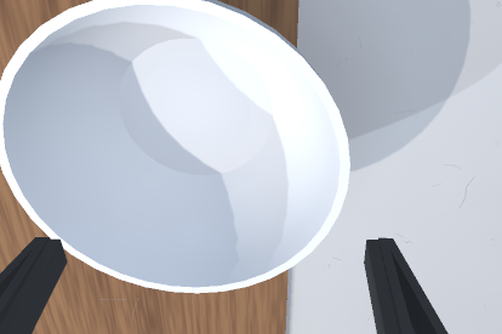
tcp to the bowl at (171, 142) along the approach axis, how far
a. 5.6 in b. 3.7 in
b.
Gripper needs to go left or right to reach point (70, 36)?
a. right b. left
b.
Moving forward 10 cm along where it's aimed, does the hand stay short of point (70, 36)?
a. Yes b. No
b.
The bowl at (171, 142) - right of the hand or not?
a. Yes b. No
b.
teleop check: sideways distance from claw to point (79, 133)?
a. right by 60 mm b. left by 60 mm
b.
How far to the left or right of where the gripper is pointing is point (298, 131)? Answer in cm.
Right by 1.8 cm.
